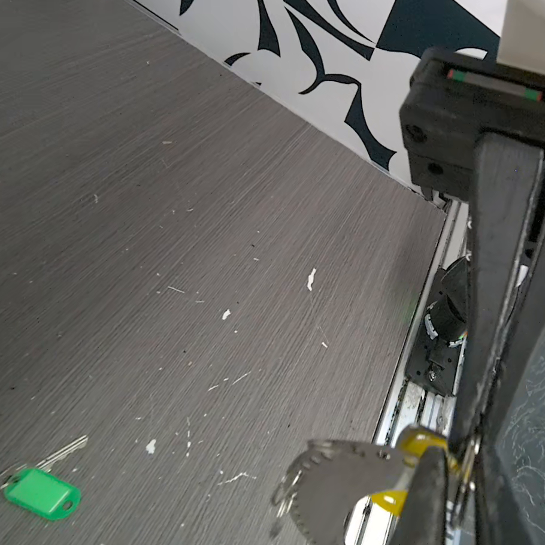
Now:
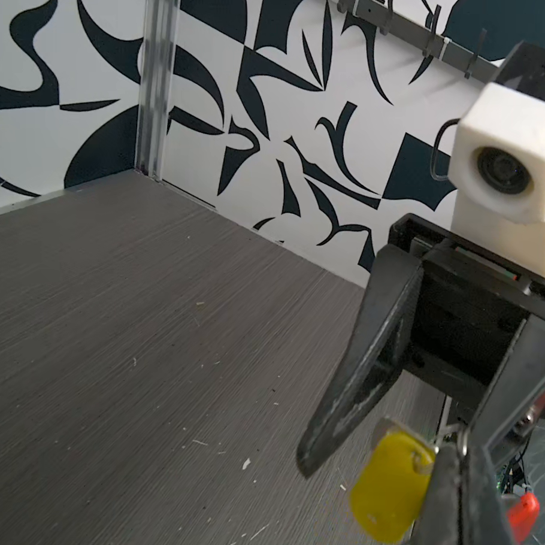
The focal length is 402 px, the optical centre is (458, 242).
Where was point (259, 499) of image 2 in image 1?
[241, 349]
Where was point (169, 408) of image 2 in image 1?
[140, 252]
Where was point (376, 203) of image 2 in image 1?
[369, 52]
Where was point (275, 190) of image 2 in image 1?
[249, 18]
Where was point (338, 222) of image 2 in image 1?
[323, 69]
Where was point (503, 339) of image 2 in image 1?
moved
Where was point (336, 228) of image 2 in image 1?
[322, 76]
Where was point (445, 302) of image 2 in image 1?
moved
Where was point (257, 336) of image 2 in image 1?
[233, 188]
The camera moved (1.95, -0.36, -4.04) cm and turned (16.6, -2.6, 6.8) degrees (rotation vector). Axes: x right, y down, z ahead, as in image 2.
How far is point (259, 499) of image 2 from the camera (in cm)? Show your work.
In image 1: (241, 349)
Lens distortion: small, but non-square pixels can throw off triangulation
Estimated depth: about 44.2 cm
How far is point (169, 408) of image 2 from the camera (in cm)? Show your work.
In image 1: (140, 252)
Lens distortion: small, but non-square pixels can throw off triangulation
Estimated depth: about 47.5 cm
